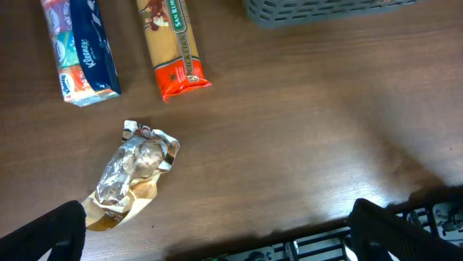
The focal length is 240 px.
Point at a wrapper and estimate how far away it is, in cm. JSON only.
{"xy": [126, 191], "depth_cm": 35.9}
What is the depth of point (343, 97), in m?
0.455
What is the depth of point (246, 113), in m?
0.436
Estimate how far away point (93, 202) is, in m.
0.394
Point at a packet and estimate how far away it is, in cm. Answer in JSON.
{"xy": [89, 83], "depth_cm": 35.7}
